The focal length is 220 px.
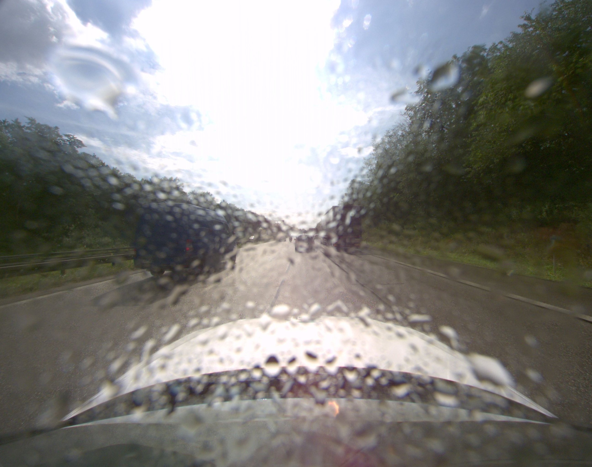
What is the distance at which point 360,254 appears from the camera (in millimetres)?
15864

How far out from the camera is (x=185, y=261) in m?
7.03

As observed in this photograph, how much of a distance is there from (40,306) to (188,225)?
3696 millimetres

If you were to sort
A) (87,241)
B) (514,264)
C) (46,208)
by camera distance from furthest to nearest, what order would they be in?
1. (87,241)
2. (46,208)
3. (514,264)

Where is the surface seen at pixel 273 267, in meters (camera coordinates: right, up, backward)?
(-1.26, -1.61, -10.27)

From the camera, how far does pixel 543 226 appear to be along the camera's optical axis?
12.3 m

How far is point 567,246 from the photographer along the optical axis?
381 inches

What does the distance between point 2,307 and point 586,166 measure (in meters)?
25.8

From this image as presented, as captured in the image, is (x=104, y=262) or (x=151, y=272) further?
(x=104, y=262)

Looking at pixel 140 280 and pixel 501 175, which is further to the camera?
pixel 501 175

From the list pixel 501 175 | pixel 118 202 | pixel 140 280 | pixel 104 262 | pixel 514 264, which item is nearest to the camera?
pixel 140 280

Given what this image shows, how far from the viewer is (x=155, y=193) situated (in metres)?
55.2

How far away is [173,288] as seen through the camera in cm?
647

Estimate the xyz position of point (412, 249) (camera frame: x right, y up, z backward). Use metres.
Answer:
(10.61, -1.62, -20.89)

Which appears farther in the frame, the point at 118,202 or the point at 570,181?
the point at 118,202

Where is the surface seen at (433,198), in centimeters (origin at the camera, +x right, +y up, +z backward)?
(1444, 366, -2398)

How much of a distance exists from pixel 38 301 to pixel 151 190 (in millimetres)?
54343

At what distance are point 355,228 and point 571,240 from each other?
1203cm

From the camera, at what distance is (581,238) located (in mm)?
9417

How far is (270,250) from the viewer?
20.2 m

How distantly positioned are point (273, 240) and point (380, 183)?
26.9 metres

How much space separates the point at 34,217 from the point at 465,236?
53.3 m

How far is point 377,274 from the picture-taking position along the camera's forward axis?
7.89 m
